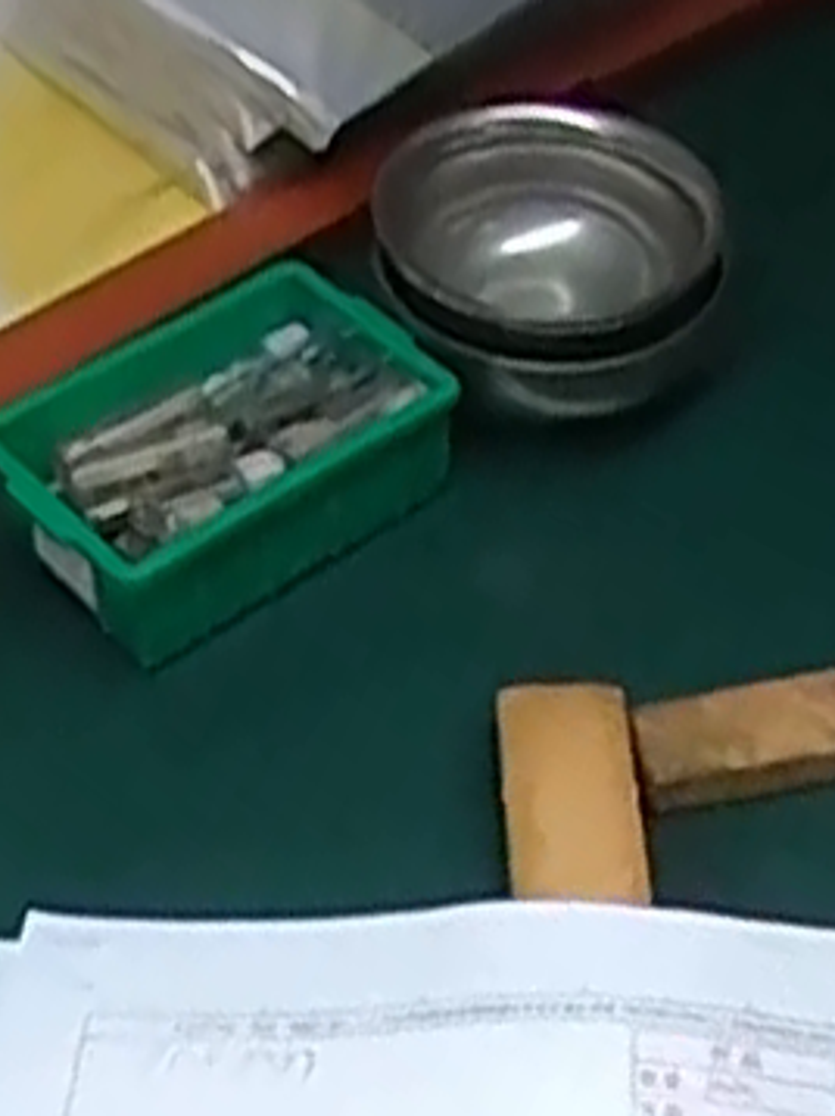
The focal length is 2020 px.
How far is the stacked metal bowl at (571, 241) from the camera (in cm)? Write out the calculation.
Opposite edges: (372, 259), (727, 259)
True size ≈ 13.4 cm
Size in pixels = 727 − 372 = 355 px
Depth = focal length × true size / size in pixels = 2020 × 13.4 / 355 = 76.2 cm
